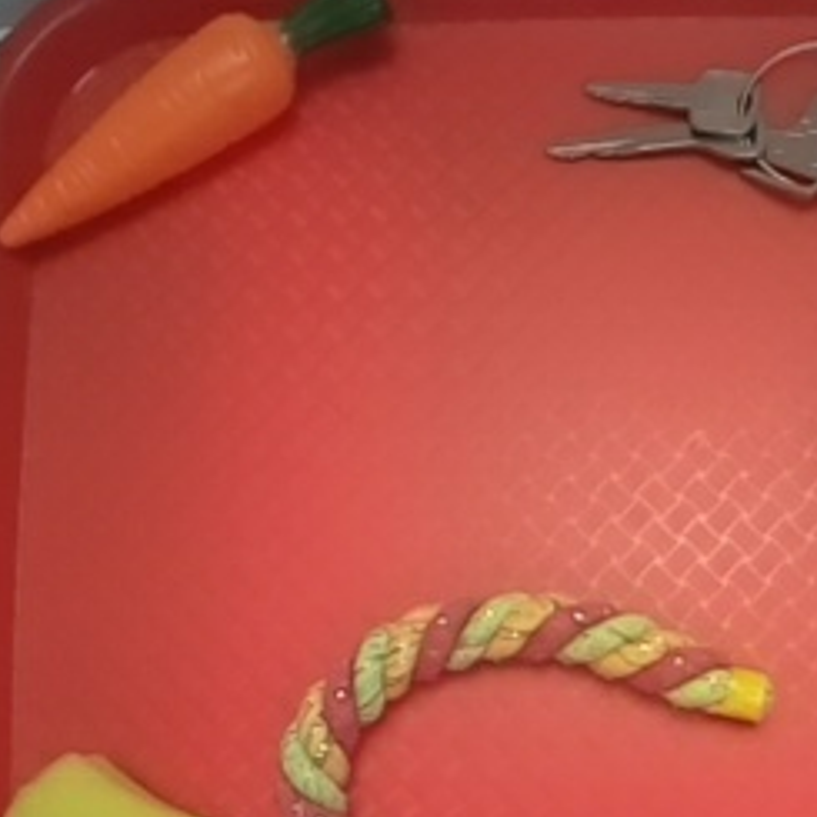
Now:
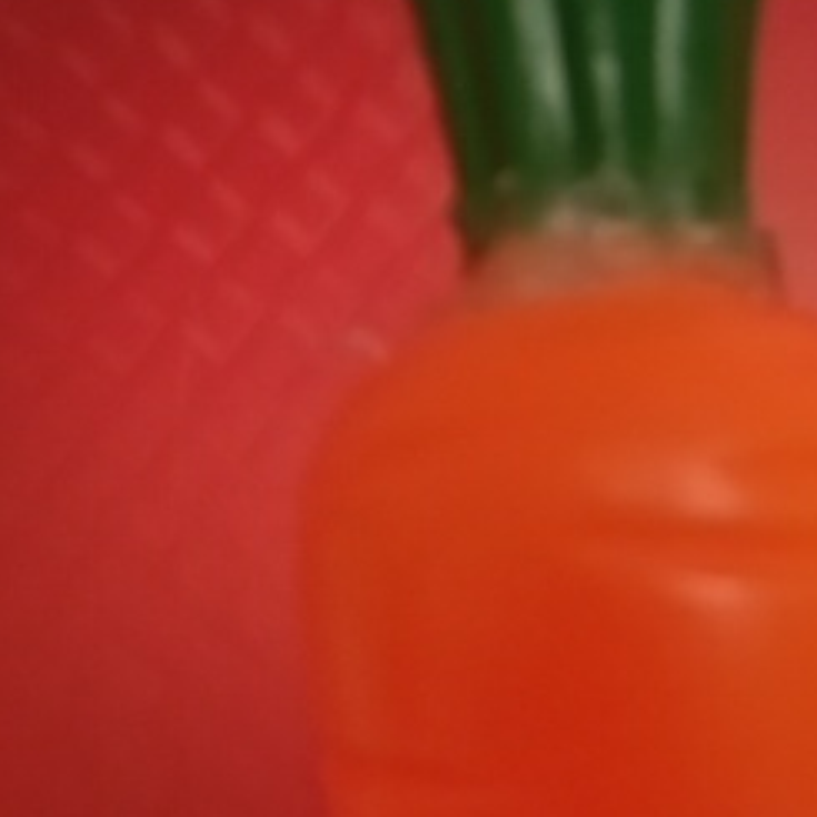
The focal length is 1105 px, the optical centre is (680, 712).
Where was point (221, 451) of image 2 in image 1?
[244, 229]
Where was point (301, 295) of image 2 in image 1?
[288, 168]
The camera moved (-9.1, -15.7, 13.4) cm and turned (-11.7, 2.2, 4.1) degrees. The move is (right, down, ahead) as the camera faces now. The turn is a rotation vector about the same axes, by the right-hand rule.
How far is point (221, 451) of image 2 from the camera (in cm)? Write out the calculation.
Match in image 1: (244, 229)
Lens distortion: too large to triangulate
Estimated depth ≈ 13.7 cm
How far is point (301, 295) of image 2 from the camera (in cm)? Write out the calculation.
Match in image 1: (288, 168)
Lens distortion: too large to triangulate
Estimated depth ≈ 13.5 cm
